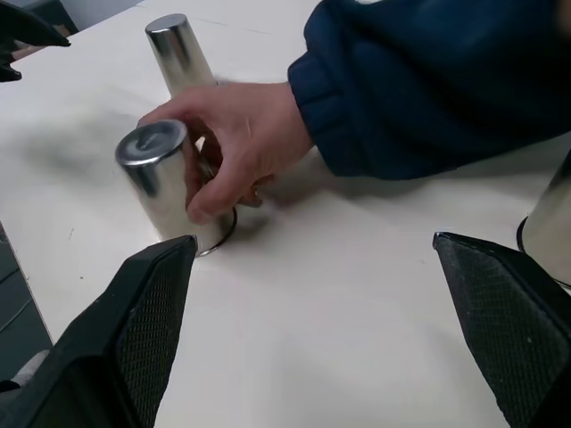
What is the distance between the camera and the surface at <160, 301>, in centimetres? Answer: Somewhere near 7.4 cm.
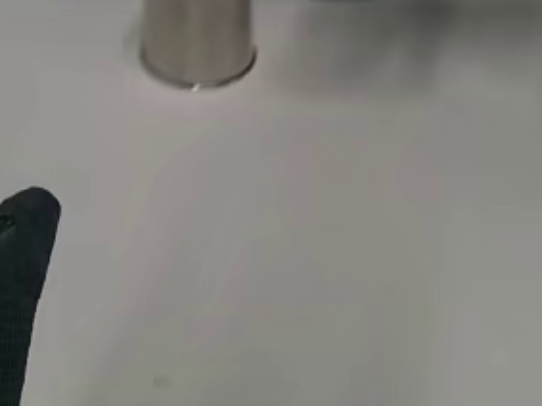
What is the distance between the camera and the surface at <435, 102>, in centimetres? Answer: Somewhere near 35.4 cm.
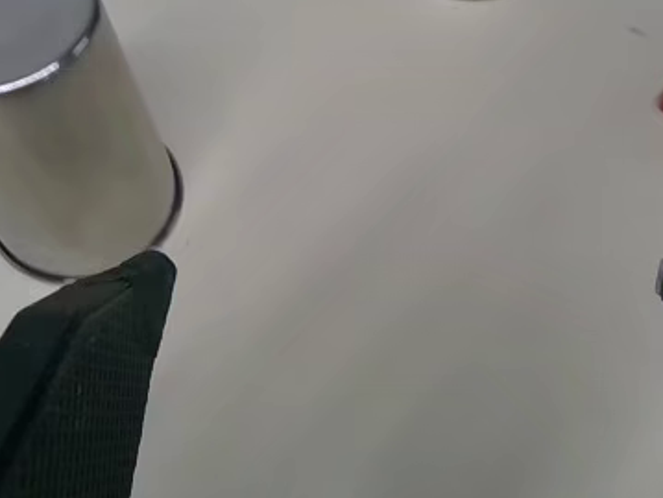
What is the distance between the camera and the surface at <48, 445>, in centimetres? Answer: Somewhere near 6.6 cm.
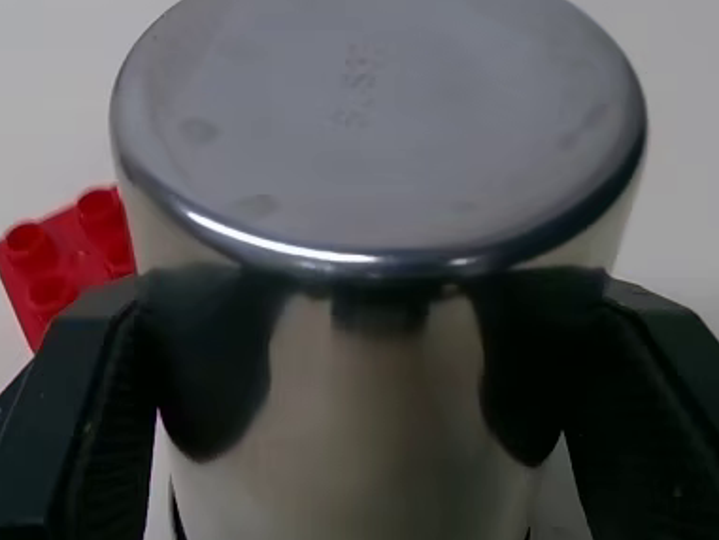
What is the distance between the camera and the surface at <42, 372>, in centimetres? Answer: Somewhere near 6.8 cm.
